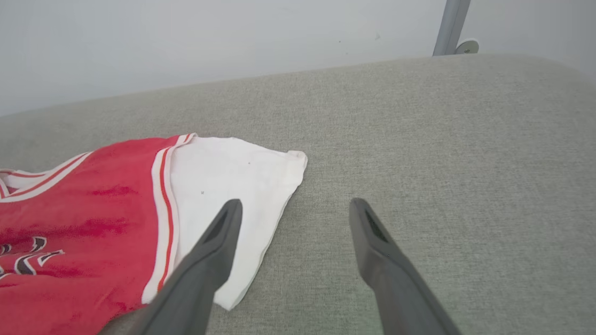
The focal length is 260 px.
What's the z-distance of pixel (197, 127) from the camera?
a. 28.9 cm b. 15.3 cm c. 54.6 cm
a

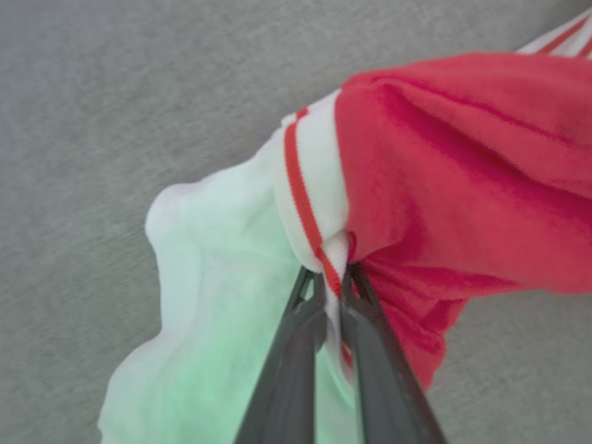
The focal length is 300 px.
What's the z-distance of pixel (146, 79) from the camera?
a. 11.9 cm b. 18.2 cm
a

